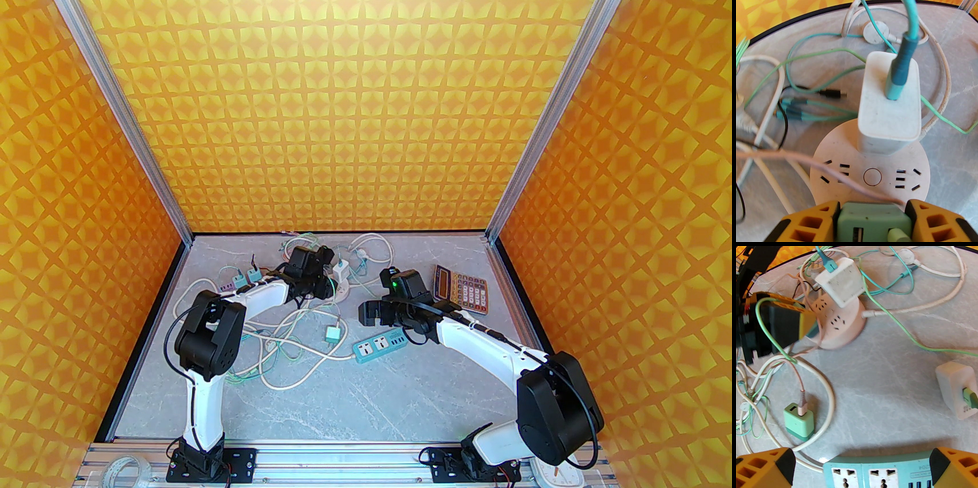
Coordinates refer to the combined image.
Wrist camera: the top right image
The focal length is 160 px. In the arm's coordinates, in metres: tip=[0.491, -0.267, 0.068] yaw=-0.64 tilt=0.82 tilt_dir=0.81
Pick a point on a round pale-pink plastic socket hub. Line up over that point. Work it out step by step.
Round pale-pink plastic socket hub: pixel (835, 151)
Where the gripper would land: (859, 198)
Gap right in the picture ≈ -0.016 m
Gap up in the picture ≈ 0.034 m
Picture right, in the arm's axes = (cos(yaw), sin(yaw)) = (cos(-0.64), sin(-0.64)) = (0.802, -0.597)
Picture up, in the arm's axes = (-sin(yaw), cos(yaw)) = (0.597, 0.802)
Move = gap right × picture right + gap up × picture up = -0.016 × (0.802, -0.597) + 0.034 × (0.597, 0.802) = (0.007, 0.037) m
Goal = tip + move = (0.491, -0.267) + (0.007, 0.037) = (0.498, -0.230) m
Distance to move = √(0.007² + 0.037²) = 0.038 m
Lined up before the move (within 0.02 m)? 0.038 ≥ 0.02, so no
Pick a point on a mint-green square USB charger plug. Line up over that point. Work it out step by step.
Mint-green square USB charger plug: pixel (873, 221)
Where the gripper would land: (859, 198)
Gap right in the picture ≈ 0.004 m
Gap up in the picture ≈ -0.008 m
Picture right, in the arm's axes = (cos(yaw), sin(yaw)) = (cos(-0.64), sin(-0.64)) = (0.802, -0.597)
Picture up, in the arm's axes = (-sin(yaw), cos(yaw)) = (0.597, 0.802)
Move = gap right × picture right + gap up × picture up = 0.004 × (0.802, -0.597) + (-0.008) × (0.597, 0.802) = (-0.002, -0.009) m
Goal = tip + move = (0.491, -0.267) + (-0.002, -0.009) = (0.489, -0.276) m
Distance to move = √((-0.002)² + (-0.009)²) = 0.009 m
Lined up before the move (within 0.02 m)? 0.009 < 0.02, so yes
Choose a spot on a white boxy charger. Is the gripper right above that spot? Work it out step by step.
White boxy charger: pixel (889, 113)
Where the gripper would land: (859, 198)
Gap right in the picture ≈ 0.011 m
Gap up in the picture ≈ 0.044 m
Picture right, in the arm's axes = (cos(yaw), sin(yaw)) = (cos(-0.64), sin(-0.64)) = (0.802, -0.597)
Picture up, in the arm's axes = (-sin(yaw), cos(yaw)) = (0.597, 0.802)
Move = gap right × picture right + gap up × picture up = 0.011 × (0.802, -0.597) + 0.044 × (0.597, 0.802) = (0.035, 0.029) m
Goal = tip + move = (0.491, -0.267) + (0.035, 0.029) = (0.526, -0.238) m
Distance to move = √(0.035² + 0.029²) = 0.045 m
Lined up (within 0.02 m)? 0.045 ≥ 0.02, so no
